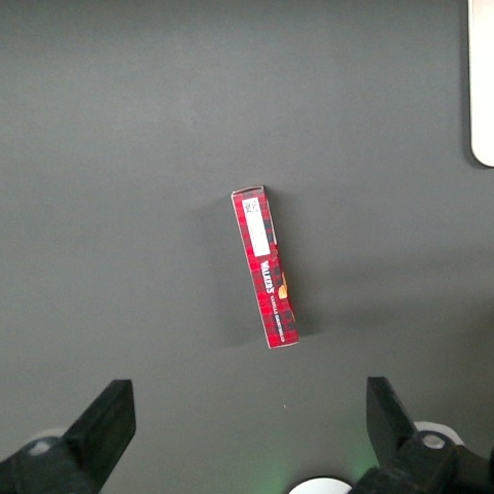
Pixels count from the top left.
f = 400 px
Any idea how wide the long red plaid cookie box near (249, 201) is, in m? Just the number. 0.039
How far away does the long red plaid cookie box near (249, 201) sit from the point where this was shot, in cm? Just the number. 49.9
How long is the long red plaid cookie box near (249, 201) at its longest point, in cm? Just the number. 21.7
